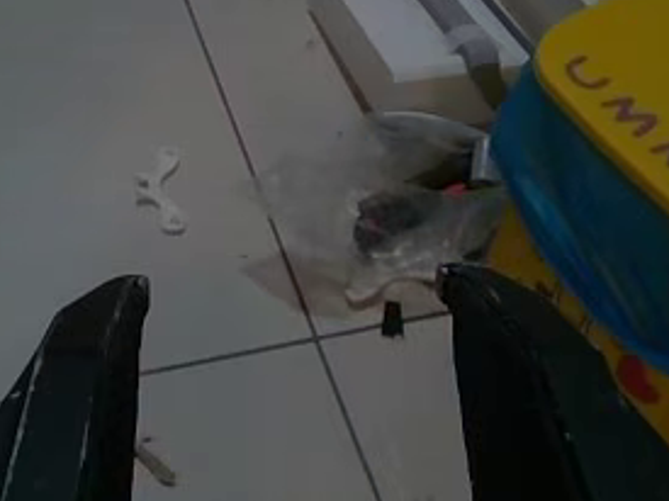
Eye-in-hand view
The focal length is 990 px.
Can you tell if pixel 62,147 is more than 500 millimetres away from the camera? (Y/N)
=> Y.
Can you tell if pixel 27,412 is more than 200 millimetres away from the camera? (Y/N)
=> N.
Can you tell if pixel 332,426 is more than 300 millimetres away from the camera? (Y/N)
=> Y.
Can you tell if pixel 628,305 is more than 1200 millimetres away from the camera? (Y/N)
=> N.
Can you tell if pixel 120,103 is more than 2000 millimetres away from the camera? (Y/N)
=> N.
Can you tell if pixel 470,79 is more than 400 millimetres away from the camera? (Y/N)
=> Y.
